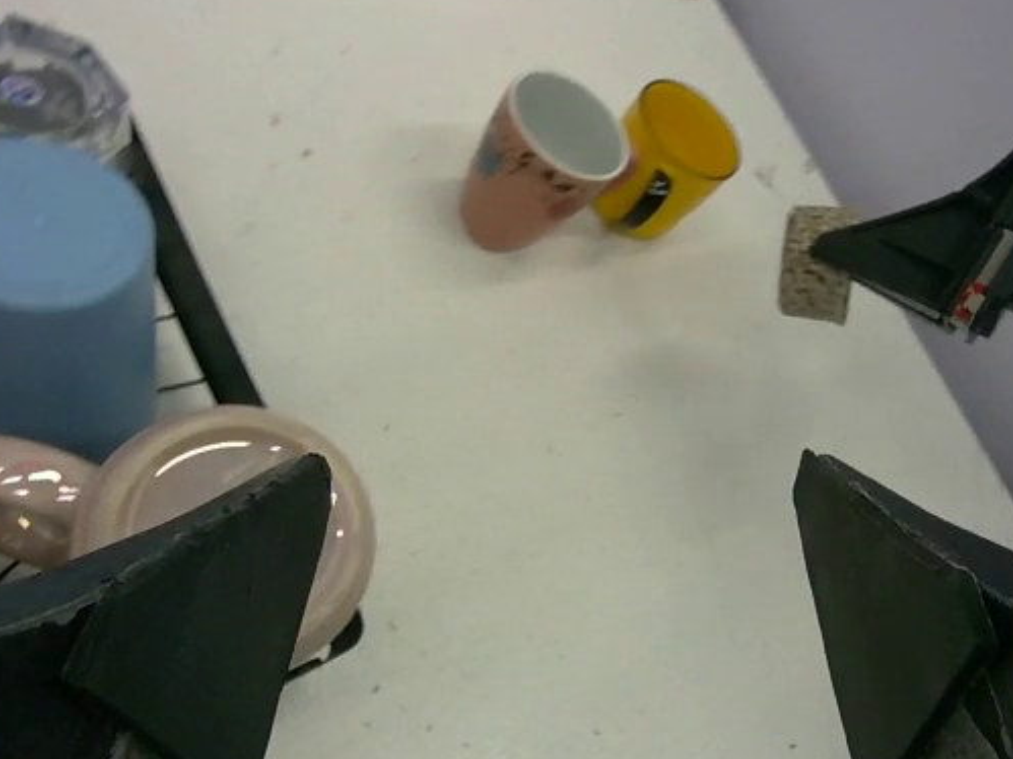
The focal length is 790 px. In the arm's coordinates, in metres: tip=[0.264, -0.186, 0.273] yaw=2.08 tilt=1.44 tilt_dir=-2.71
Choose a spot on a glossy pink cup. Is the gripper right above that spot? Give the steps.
Glossy pink cup: at (161, 473)
Spot straight below the gripper: (262, 725)
Offset right in the image ≈ -0.067 m
Offset up in the image ≈ 0.041 m
Image right, in the arm's axes = (cos(yaw), sin(yaw)) = (cos(2.08), sin(2.08)) = (-0.487, 0.873)
Image up, in the arm's axes = (-sin(yaw), cos(yaw)) = (-0.873, -0.487)
Move = offset right × image right + offset up × image up = -0.067 × (-0.487, 0.873) + 0.041 × (-0.873, -0.487) = (-0.003, -0.078) m
Goal = tip + move = (0.264, -0.186) + (-0.003, -0.078) = (0.261, -0.264) m
Distance to move = √((-0.003)² + (-0.078)²) = 0.078 m
Lined up (within 0.02 m)? 0.078 ≥ 0.02, so no
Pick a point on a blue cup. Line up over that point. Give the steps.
Blue cup: at (29, 325)
Spot straight below the gripper: (262, 725)
Offset right in the image ≈ -0.110 m
Offset up in the image ≈ 0.075 m
Image right, in the arm's axes = (cos(yaw), sin(yaw)) = (cos(2.08), sin(2.08)) = (-0.487, 0.873)
Image up, in the arm's axes = (-sin(yaw), cos(yaw)) = (-0.873, -0.487)
Move = offset right × image right + offset up × image up = -0.110 × (-0.487, 0.873) + 0.075 × (-0.873, -0.487) = (-0.012, -0.133) m
Goal = tip + move = (0.264, -0.186) + (-0.012, -0.133) = (0.252, -0.319) m
Distance to move = √((-0.012)² + (-0.133)²) = 0.134 m
Lined up before moving (within 0.02 m)? 0.134 ≥ 0.02, so no
